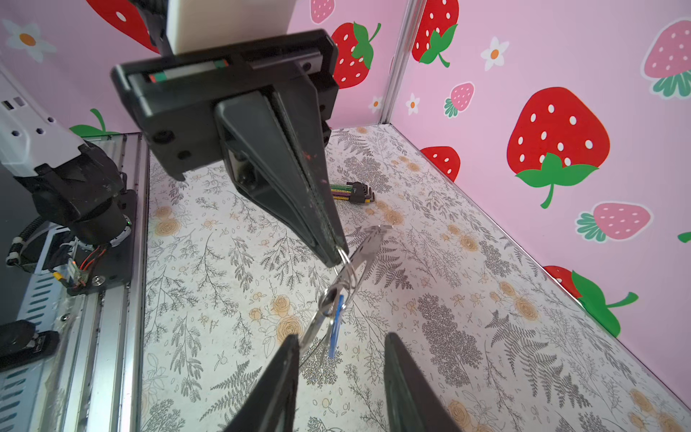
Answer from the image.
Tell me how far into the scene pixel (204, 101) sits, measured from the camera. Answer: Roughly 9.5 cm.
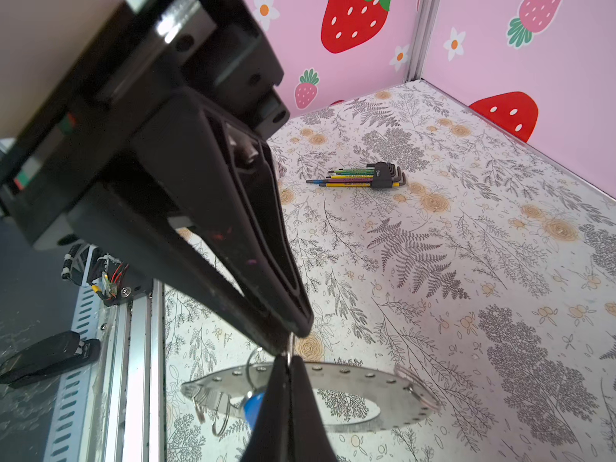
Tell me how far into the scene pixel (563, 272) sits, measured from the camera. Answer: Roughly 37.9 cm.
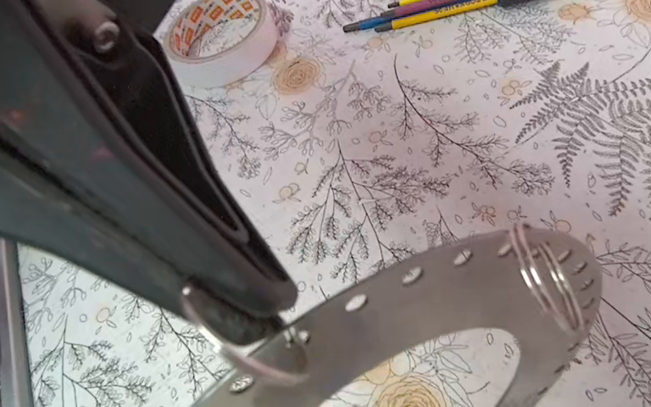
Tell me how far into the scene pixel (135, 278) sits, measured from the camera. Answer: Roughly 9.6 cm.
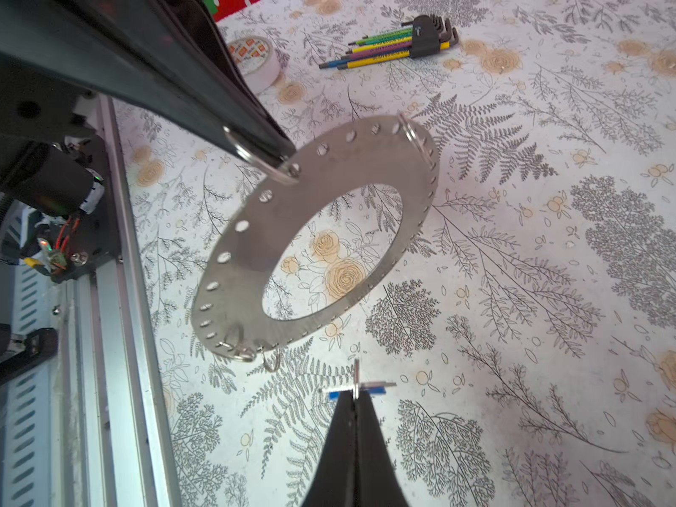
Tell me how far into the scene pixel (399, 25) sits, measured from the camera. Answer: Roughly 39.4 cm.
